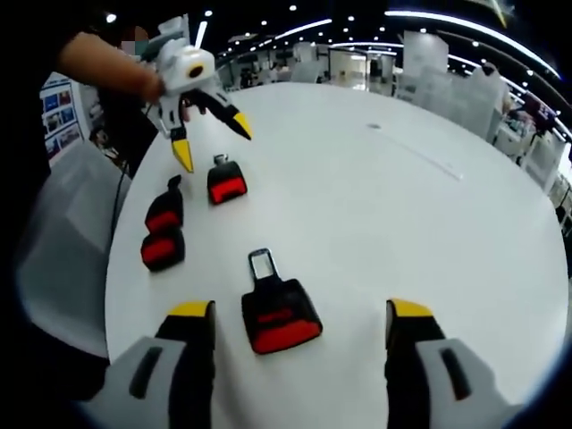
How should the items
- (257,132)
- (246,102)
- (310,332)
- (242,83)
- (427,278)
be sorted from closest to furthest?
(310,332) < (427,278) < (257,132) < (246,102) < (242,83)

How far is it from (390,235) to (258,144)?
305mm

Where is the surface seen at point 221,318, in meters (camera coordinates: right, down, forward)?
(-0.059, 0.082, 0.135)

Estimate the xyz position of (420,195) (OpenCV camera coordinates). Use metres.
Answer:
(0.180, -0.035, 0.219)

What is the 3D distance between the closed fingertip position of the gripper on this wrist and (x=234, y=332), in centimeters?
5.7

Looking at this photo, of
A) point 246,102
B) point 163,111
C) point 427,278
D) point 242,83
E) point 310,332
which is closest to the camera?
point 310,332

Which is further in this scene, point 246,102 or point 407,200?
point 246,102

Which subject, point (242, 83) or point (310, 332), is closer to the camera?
point (310, 332)

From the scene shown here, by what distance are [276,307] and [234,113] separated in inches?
10.45

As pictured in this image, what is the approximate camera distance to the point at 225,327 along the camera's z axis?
12.9 centimetres

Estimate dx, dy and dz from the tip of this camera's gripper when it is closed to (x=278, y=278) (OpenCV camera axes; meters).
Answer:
(-0.015, -0.016, 0.017)

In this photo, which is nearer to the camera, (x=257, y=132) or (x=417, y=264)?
(x=417, y=264)

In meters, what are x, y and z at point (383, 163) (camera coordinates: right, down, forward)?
(0.153, -0.095, 0.279)

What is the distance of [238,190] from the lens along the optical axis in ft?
0.759

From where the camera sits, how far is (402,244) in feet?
0.556

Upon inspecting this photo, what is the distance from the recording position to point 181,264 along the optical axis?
0.575 ft

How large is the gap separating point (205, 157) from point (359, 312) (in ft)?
1.267

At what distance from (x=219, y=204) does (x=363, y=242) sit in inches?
7.19

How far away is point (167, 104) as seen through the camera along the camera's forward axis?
0.187m

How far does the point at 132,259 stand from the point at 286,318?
0.221 metres

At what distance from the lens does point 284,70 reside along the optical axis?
4.233 metres

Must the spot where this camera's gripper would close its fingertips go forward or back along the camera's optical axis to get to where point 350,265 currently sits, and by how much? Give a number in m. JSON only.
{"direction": "forward", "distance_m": 0.035}

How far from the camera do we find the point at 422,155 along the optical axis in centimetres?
29.9

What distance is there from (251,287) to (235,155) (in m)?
0.271

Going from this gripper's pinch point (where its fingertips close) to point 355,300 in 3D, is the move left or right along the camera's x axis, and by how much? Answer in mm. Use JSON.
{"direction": "right", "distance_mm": 47}

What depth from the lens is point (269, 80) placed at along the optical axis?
4.383 m

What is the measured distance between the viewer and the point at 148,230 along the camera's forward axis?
188mm
